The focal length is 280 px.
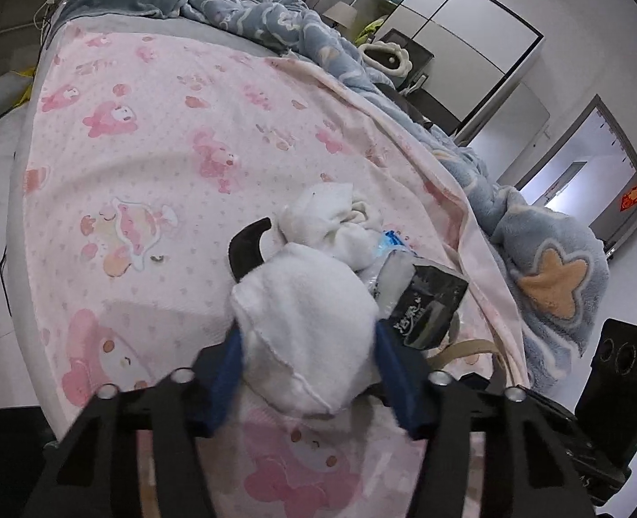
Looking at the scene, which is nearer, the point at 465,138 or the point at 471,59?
the point at 471,59

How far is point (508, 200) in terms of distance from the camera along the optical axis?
0.328m

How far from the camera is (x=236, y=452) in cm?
9.1

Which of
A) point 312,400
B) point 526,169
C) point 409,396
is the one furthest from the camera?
point 526,169

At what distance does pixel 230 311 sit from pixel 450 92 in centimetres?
224.0

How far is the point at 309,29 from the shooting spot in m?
0.539

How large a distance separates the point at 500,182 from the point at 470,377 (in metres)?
2.535

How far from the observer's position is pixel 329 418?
0.403 feet

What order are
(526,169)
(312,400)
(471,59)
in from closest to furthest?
(312,400)
(471,59)
(526,169)

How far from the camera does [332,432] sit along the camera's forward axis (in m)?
0.118

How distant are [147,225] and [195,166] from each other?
2.68 inches

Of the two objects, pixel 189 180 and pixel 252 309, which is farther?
pixel 189 180

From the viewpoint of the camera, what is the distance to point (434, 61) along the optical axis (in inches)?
62.50

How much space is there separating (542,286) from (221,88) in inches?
19.36

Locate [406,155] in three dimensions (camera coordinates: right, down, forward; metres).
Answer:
(0.127, -0.148, 0.362)

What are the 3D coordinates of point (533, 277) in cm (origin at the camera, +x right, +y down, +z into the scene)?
(28.8, 2.7, 28.5)

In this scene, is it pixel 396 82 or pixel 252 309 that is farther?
pixel 396 82

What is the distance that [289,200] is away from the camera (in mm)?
219

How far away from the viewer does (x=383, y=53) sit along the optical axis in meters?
1.554

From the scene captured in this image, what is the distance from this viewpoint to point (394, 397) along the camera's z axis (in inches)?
3.22

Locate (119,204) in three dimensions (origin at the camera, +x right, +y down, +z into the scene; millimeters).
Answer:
(-118, -32, 130)

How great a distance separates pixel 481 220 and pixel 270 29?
78.0 centimetres

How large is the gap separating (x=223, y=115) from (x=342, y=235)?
19.3 cm
